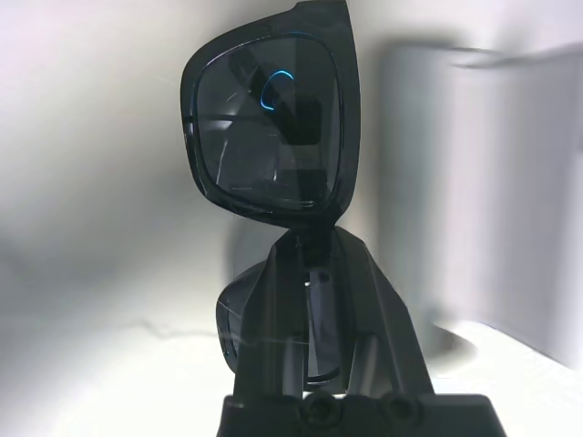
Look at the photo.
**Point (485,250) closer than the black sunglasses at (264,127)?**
No

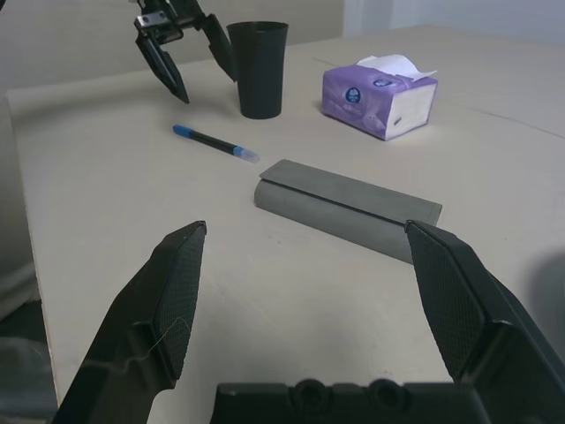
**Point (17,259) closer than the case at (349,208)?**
No

